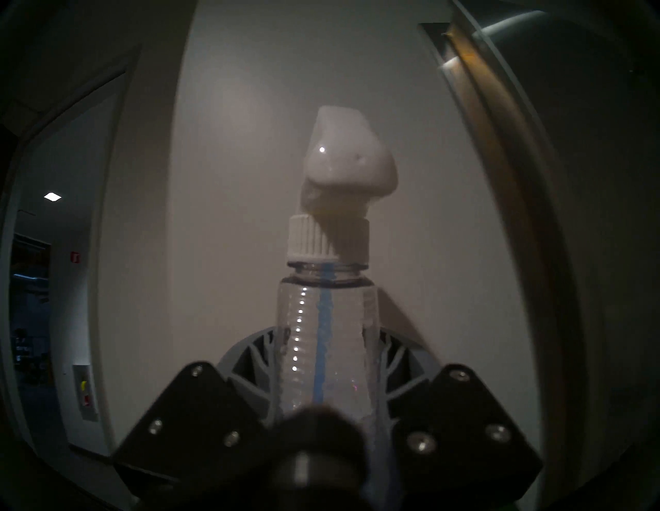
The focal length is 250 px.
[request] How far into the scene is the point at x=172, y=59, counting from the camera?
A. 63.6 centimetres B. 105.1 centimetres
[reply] A
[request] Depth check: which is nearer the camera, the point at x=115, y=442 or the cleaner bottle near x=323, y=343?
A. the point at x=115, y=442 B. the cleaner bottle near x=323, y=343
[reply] B
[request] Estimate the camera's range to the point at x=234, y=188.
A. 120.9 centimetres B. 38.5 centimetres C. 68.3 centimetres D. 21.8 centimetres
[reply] D
